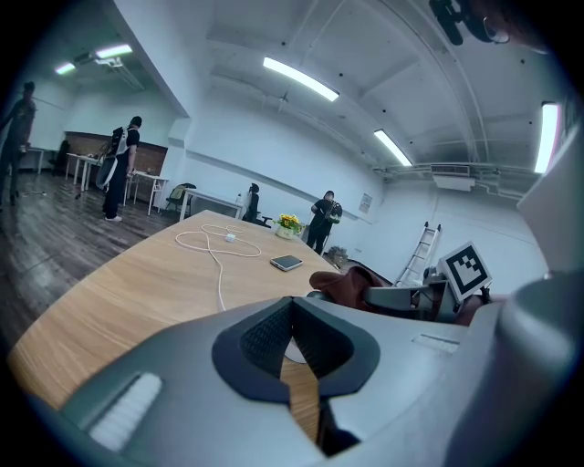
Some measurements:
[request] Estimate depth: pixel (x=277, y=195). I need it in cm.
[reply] Maybe 318.4 cm.
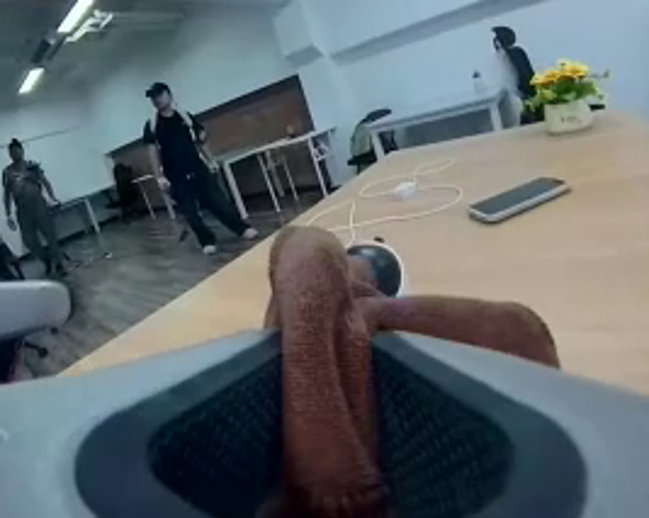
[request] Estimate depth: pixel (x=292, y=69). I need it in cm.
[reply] Maybe 357.4 cm.
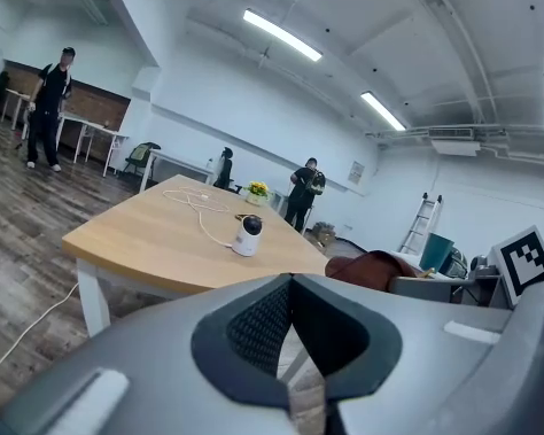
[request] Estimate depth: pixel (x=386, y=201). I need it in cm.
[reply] Maybe 376.1 cm.
